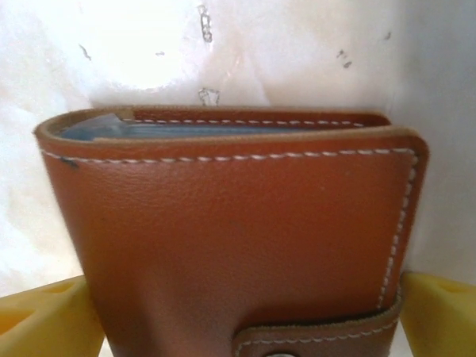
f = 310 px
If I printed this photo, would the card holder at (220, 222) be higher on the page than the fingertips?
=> yes
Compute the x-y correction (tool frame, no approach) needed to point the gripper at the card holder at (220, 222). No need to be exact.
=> 1 centimetre left, then 4 centimetres up
